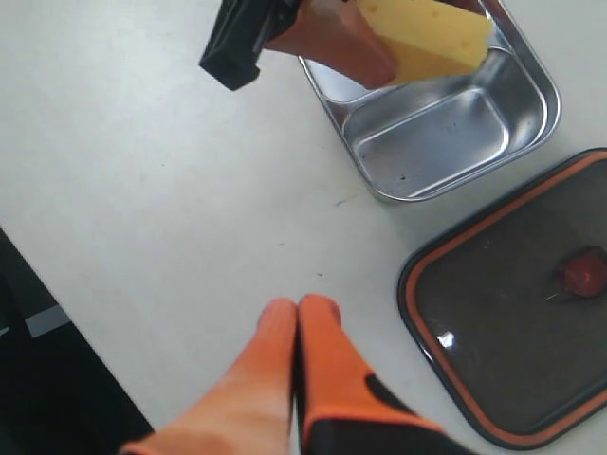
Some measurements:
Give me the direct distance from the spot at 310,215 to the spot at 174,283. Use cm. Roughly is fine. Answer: 12cm
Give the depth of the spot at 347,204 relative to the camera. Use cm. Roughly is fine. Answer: 38cm
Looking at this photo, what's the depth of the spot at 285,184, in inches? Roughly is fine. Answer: 15in
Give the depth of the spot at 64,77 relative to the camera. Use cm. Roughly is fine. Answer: 43cm
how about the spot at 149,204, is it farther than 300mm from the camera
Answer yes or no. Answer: yes
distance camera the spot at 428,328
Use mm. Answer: 355mm
